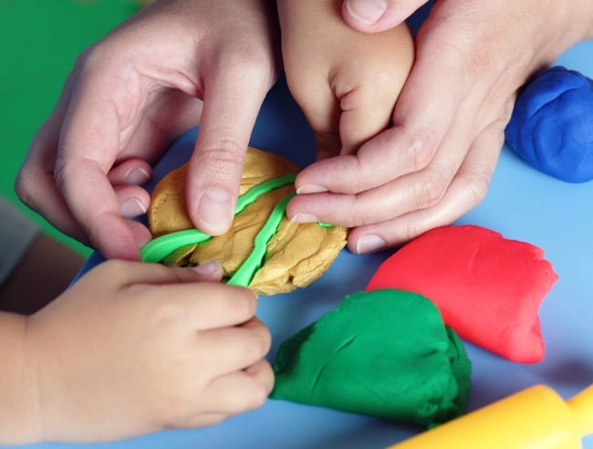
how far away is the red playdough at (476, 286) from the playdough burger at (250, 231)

8.4 cm.

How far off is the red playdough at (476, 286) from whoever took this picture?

40.0 cm.

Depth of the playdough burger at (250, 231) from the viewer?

42.8 cm.

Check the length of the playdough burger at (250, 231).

7.1 cm.

